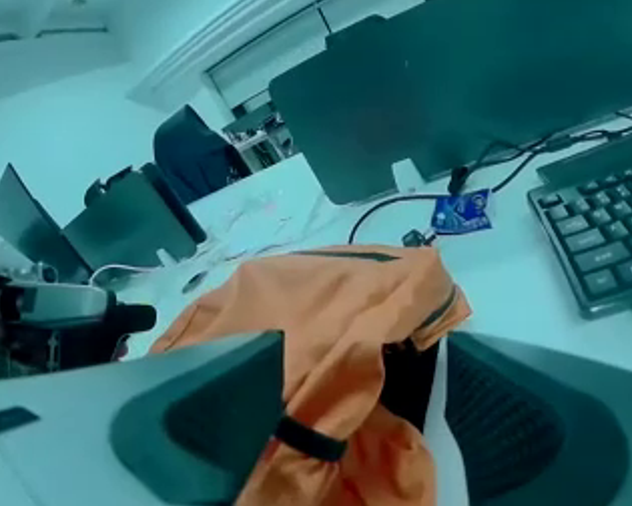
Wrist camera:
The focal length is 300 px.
Estimate the camera's range to the surface at x=249, y=129.

about 3.229 meters

Can you tell how much farther the camera is from the monitor at pixel x=518, y=75 than from the surface at x=318, y=284?

about 0.073 meters

Is the surface at x=530, y=266 or is the surface at x=398, y=29 the farther one from the camera?

the surface at x=398, y=29

Tell me the distance from the camera to the surface at x=518, y=282.

about 0.242 meters

In this picture, how far from the camera is the surface at x=438, y=15?

about 0.278 meters

Say the depth of the surface at x=203, y=147.

about 1.292 meters

I want to know how far the surface at x=530, y=266 is from the monitor at pixel x=518, y=75.

about 0.255 meters

